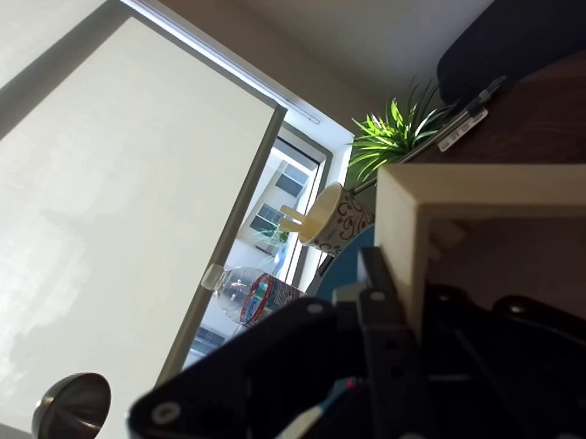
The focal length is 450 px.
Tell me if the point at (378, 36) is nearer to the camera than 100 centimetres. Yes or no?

no

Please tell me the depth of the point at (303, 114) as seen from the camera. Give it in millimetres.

1960 millimetres

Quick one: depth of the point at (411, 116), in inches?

65.0 inches

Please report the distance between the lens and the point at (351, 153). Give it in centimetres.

191.2 centimetres

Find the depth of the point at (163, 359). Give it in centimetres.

111.9 centimetres

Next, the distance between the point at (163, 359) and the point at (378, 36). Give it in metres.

1.606 metres

